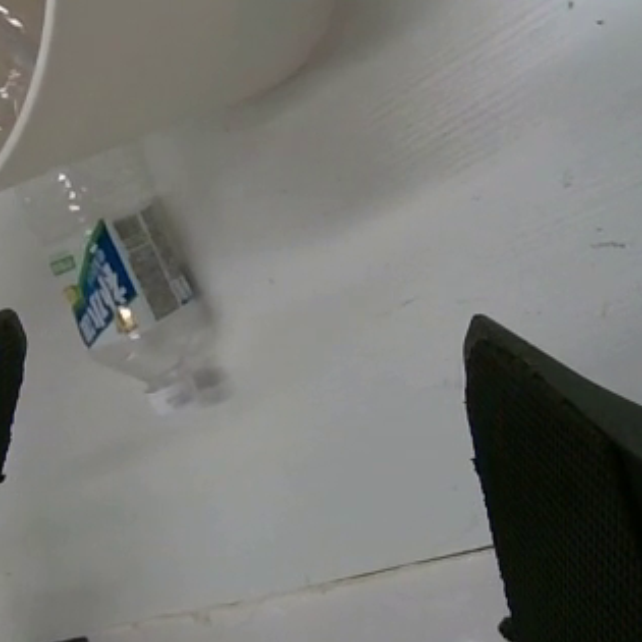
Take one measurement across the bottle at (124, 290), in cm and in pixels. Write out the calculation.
Actual size ~ 7.5 cm
Endpoints: (73, 311), (184, 266)
Size in the image = sqrt((184 - 73)**2 + (311 - 266)**2) = 120 px
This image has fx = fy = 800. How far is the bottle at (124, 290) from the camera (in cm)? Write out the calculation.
Distance = focal length * actual size / size in the image = 800 * 7.5 / 120 = 50.0 cm
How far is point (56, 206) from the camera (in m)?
0.493
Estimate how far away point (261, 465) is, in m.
0.544
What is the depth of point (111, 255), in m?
0.477
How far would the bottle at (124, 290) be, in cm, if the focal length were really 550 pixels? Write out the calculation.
Distance = focal length * actual size / size in the image = 550 * 7.5 / 120 = 34.4 cm
